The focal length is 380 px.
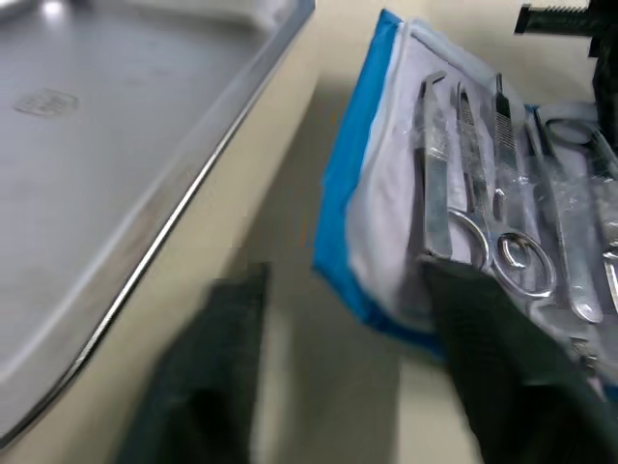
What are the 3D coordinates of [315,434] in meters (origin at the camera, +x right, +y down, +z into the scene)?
(0.001, 0.050, 0.094)

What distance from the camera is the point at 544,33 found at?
0.686ft

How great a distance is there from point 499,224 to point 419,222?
30mm

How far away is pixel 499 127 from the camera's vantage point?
0.15m

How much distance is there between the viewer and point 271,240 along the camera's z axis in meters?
0.13

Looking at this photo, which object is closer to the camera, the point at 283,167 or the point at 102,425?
the point at 102,425

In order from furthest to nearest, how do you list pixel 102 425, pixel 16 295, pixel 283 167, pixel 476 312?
1. pixel 283 167
2. pixel 16 295
3. pixel 102 425
4. pixel 476 312

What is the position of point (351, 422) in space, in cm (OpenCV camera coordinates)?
(1.1, 4.8, 9.6)

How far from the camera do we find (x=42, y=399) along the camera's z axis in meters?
0.09

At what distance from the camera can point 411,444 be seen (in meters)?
0.09

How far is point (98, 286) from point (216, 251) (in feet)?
0.12

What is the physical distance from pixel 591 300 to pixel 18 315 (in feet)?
0.54

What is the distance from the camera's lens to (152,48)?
0.746ft

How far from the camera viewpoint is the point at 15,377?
8.9cm

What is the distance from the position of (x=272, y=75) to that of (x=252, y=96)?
25 millimetres

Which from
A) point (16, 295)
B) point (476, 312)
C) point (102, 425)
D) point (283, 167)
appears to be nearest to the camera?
point (476, 312)

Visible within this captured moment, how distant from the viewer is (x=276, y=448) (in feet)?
0.30

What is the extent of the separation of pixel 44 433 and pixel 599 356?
0.14 m

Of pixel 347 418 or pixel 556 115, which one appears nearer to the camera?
pixel 347 418

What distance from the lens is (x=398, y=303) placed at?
8.7 centimetres

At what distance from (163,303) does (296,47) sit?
7.36 inches

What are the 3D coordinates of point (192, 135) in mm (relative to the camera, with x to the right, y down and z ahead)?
(-51, -42, 166)

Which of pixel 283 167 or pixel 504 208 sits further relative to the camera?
pixel 283 167
